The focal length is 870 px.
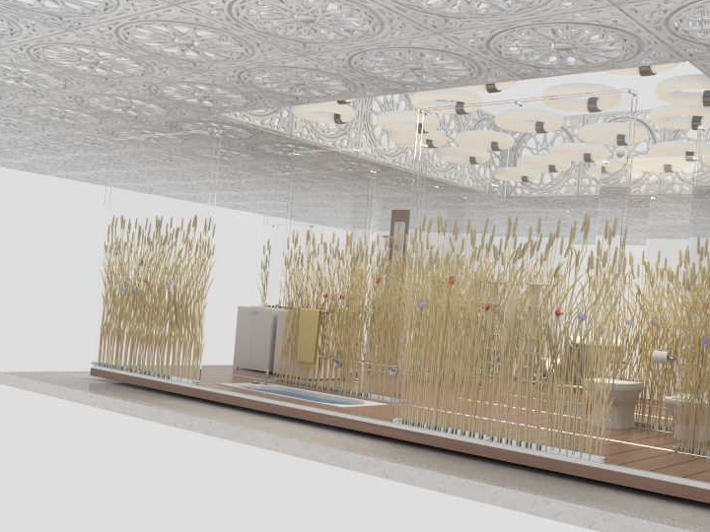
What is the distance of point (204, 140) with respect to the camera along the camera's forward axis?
29.4ft

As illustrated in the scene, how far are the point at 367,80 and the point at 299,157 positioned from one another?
271 cm

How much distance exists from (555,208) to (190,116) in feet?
14.6

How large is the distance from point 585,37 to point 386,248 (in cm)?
365

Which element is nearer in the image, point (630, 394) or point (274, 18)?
point (274, 18)

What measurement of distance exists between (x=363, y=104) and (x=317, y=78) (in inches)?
150

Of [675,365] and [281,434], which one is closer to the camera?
[281,434]

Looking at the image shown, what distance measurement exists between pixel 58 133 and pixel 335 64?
5.56 meters

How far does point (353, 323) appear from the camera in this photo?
913cm

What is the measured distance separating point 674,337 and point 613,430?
107 cm

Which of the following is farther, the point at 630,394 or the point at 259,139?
the point at 259,139

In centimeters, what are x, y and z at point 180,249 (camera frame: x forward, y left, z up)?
(905, 181, 17)

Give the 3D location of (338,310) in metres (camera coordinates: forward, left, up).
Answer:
(9.27, 0.17, -0.48)

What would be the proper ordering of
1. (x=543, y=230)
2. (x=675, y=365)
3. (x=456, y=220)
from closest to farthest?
(x=543, y=230) < (x=456, y=220) < (x=675, y=365)

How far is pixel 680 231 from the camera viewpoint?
836 centimetres

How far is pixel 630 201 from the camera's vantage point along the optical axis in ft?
28.5

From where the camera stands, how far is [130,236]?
31.5 feet

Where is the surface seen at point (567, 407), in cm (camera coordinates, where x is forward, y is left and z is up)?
(624, -151, -101)

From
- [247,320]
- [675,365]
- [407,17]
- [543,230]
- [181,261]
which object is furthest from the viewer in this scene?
[247,320]

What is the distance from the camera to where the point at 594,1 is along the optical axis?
5.08m

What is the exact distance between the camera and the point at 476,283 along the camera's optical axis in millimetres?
6797

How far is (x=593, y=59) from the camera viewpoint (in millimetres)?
6261

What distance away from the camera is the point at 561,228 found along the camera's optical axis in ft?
21.0
